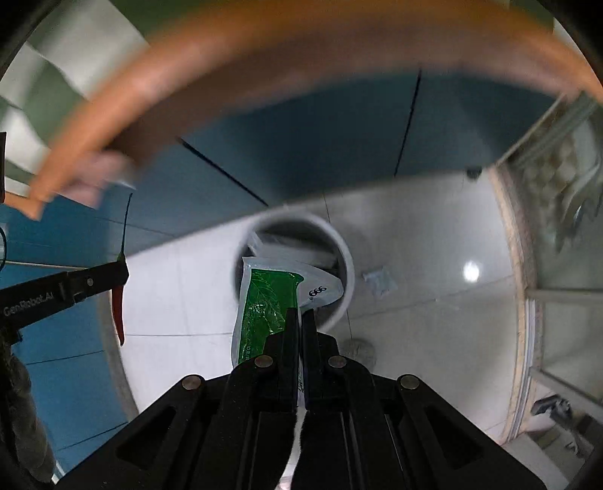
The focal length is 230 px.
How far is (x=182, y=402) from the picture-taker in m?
0.057

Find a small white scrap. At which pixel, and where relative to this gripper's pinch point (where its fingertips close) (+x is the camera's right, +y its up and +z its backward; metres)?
[378, 281], offset (0.210, -0.026, -0.485)

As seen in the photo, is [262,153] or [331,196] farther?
[331,196]

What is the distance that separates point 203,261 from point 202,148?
506mm

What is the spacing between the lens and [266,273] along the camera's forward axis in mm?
141

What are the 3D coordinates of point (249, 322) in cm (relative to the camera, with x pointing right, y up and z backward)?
(-3.0, -3.7, -13.1)

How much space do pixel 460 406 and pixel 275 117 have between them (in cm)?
89.9

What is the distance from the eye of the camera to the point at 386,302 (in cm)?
60.7

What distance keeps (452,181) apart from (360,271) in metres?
0.410

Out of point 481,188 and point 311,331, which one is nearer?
point 311,331

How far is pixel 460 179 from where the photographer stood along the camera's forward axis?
57.9cm

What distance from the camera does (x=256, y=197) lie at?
0.560 metres

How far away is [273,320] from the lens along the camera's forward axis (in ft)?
0.419

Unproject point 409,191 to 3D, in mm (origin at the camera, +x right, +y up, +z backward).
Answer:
(316, 197, -614)

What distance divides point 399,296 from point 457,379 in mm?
351

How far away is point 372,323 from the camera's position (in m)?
0.610

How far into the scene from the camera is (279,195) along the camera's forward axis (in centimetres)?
58.6

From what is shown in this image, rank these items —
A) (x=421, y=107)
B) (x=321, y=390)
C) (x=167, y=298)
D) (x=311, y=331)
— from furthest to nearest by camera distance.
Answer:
(x=167, y=298), (x=421, y=107), (x=311, y=331), (x=321, y=390)
